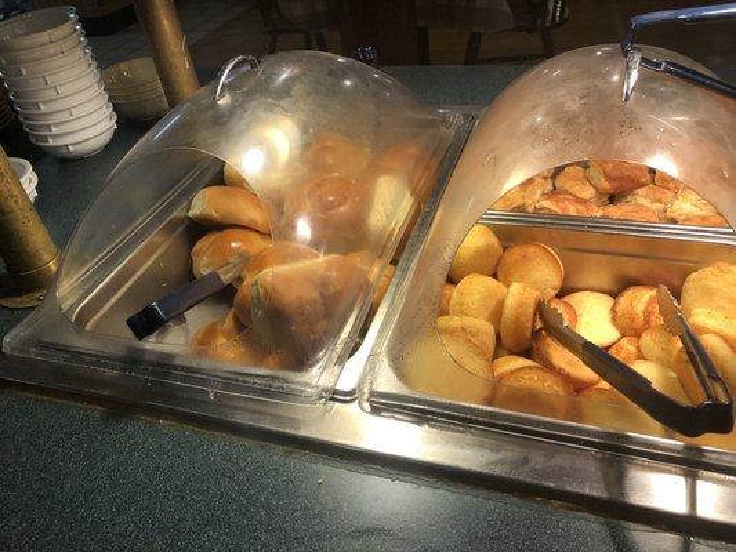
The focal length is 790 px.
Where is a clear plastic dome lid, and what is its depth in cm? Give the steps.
Pixel: (276, 189)
Edge pixels: (66, 311), (445, 115)
Size in pixels = sqrt((445 - 66)**2 + (311 - 115)**2) = 427 px
True size ~ 47.3 cm
Distance = focal length * true size / size in pixels = 790 * 47.3 / 427 = 87.5 cm
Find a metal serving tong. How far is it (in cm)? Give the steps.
Pixel: (642, 387)
Edge pixels: (539, 309), (732, 416)
Size in pixels = sqrt((732 - 539)**2 + (416 - 309)**2) = 221 px
True size ~ 17.3 cm
Distance = focal length * true size / size in pixels = 790 * 17.3 / 221 = 61.8 cm
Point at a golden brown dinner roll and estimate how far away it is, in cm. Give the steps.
Pixel: (304, 304)
Edge pixels: (258, 336), (358, 267)
Size in pixels = sqrt((358 - 258)**2 + (336 - 267)**2) = 121 px
True size ~ 11.9 cm
Distance = focal length * true size / size in pixels = 790 * 11.9 / 121 = 77.7 cm
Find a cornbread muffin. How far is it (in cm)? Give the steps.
Pixel: (532, 268)
Edge pixels: (501, 257), (562, 279)
Size in pixels = sqrt((562 - 501)**2 + (279 - 257)**2) = 65 px
True size ~ 6.7 cm
Distance = focal length * true size / size in pixels = 790 * 6.7 / 65 = 81.4 cm
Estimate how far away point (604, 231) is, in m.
0.834
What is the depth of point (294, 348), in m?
0.760
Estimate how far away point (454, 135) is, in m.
1.049
